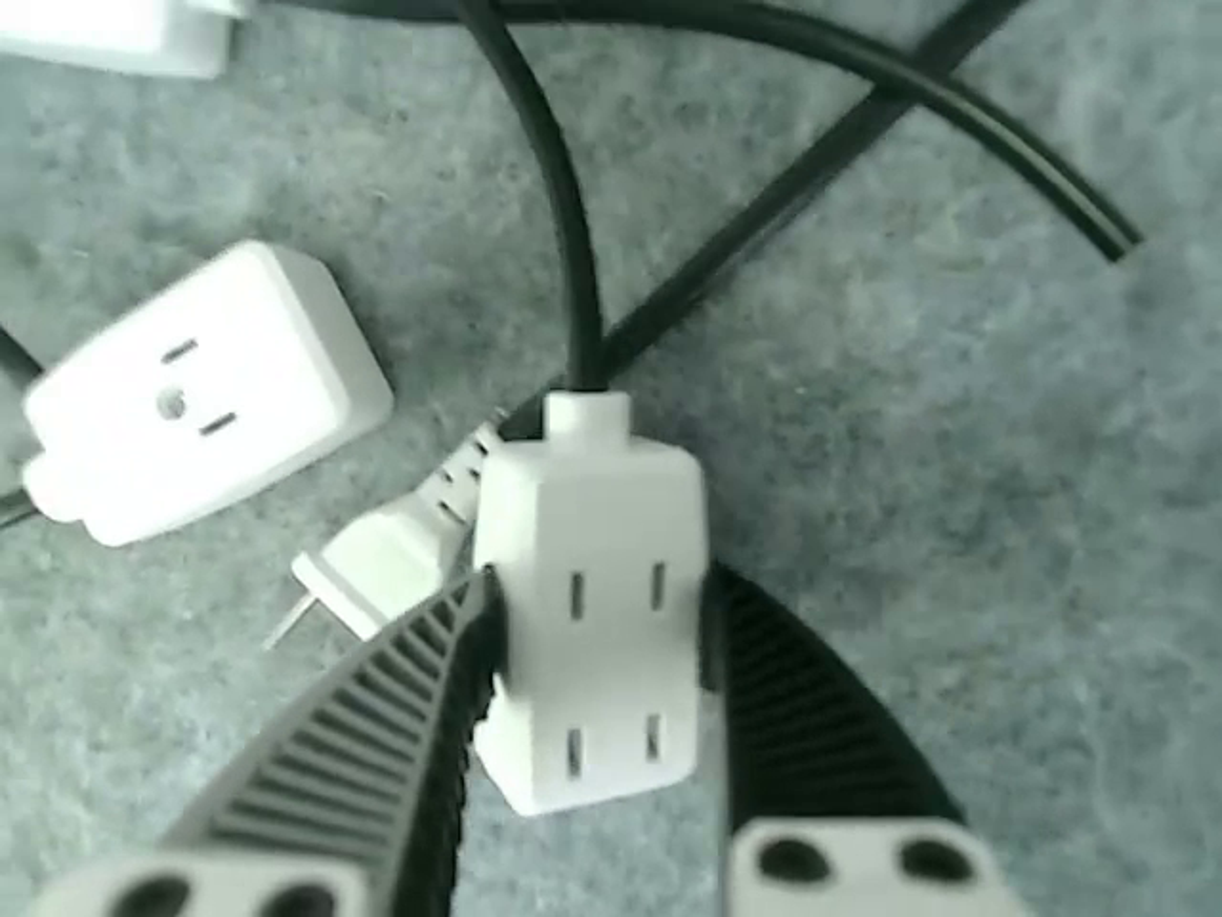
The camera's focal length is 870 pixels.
If you edit the photo so the white two-socket outlet block at column 583, row 671 and the single outlet trade places, would the single outlet then be on the right or left of the white two-socket outlet block at column 583, row 671? -> Right.
Printing this photo line by line beginning at the top, would the single outlet start printing later than the white two-socket outlet block at column 583, row 671? -> No.
Looking at this photo, which side of the loose plug holds the single outlet, right or left? -> Left.
Suppose the white two-socket outlet block at column 583, row 671 was accidentally set down in the loose plug's spot. To return it, should it go left or right in this view? -> Right.
